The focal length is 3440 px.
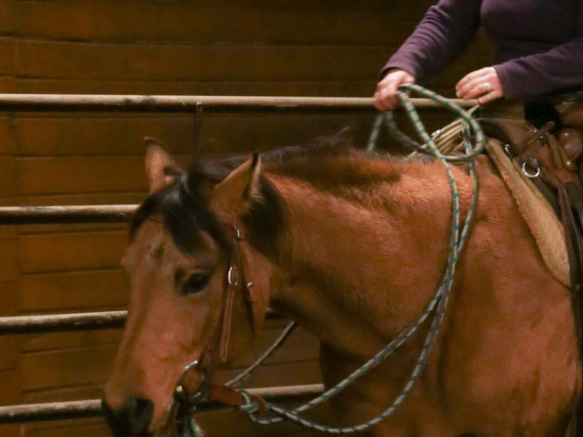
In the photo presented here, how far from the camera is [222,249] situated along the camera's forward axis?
244 inches

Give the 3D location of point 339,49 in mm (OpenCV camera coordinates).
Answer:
(187, -652, 13260)

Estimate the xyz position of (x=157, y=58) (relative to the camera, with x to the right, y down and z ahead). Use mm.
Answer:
(-464, -557, 11985)

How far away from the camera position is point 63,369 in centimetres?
1149

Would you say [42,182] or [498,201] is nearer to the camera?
[498,201]

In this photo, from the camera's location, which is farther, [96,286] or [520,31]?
[96,286]

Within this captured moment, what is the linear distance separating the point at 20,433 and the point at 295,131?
7.26ft

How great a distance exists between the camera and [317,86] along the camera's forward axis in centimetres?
1313

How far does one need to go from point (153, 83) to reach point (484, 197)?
4.82 m

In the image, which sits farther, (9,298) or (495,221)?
(9,298)

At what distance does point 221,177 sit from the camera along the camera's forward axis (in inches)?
254

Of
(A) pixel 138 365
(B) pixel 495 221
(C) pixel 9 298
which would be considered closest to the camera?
(A) pixel 138 365

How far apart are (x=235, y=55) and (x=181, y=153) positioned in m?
0.63

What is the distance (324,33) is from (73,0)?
190 cm

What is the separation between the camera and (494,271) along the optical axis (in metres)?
7.03

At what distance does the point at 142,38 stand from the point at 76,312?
99cm

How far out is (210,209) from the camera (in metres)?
6.20

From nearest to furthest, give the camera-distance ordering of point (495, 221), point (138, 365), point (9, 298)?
point (138, 365), point (495, 221), point (9, 298)

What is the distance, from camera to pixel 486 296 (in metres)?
7.00

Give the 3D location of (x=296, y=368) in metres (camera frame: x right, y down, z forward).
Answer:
(0.02, 0.56, 12.96)

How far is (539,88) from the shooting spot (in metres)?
7.00

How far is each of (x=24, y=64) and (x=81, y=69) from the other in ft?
1.21

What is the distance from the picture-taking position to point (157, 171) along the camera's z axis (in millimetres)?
6514
